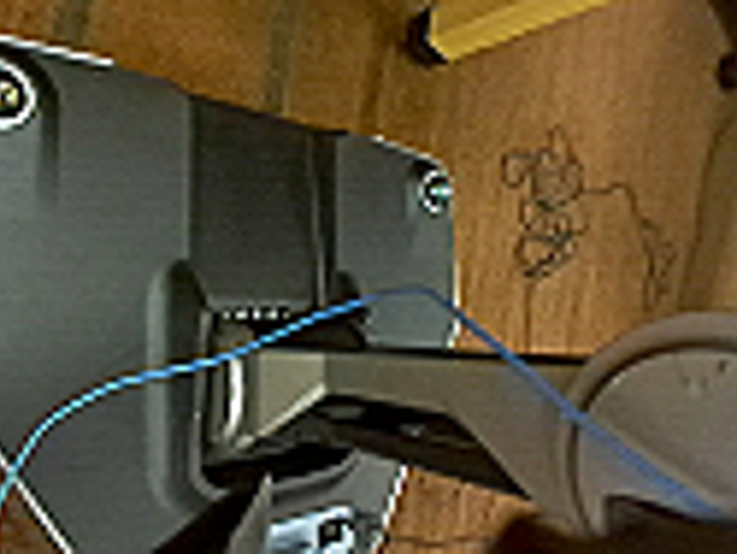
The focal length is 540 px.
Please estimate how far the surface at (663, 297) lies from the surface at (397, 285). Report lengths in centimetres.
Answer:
172.7 cm.
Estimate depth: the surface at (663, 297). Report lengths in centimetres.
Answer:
207.6 cm.
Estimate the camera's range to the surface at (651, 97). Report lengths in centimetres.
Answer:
191.7 cm.
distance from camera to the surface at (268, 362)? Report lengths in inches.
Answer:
17.5 in.
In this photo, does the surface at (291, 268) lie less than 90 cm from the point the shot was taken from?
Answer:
Yes.
